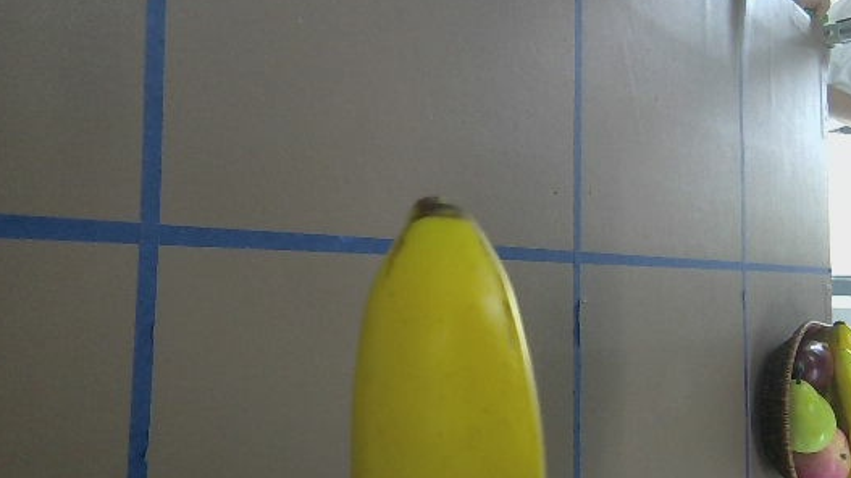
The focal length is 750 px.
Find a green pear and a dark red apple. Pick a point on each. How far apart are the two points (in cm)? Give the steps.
Green pear: pixel (811, 415), depth ~ 89.3 cm
Dark red apple: pixel (811, 367), depth ~ 92.7 cm
Offset across the image ~ 5.4 cm
Depth offset = 92.7 - 89.3 = 3.4 cm
Straight-line distance = sqrt(offset across the image**2 + depth offset**2) = sqrt(5.4**2 + 3.4**2) = 6.4 cm
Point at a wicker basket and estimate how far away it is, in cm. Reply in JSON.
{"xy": [775, 372], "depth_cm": 94.1}
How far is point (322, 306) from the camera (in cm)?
43.2
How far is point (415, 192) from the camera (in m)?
0.493
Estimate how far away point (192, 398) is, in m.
0.369
